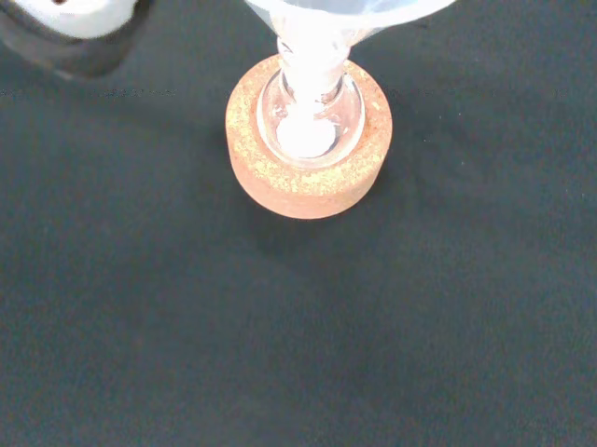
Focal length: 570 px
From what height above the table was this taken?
about 26.0 centimetres
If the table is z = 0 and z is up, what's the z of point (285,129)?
about 3.4 centimetres
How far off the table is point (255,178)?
about 2.4 centimetres
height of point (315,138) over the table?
about 3.2 centimetres
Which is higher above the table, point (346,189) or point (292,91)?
point (292,91)
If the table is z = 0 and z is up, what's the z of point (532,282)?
about 0.0 centimetres
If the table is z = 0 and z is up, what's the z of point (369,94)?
about 2.8 centimetres
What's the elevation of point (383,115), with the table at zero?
about 2.8 centimetres
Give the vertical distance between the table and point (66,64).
about 0.0 centimetres
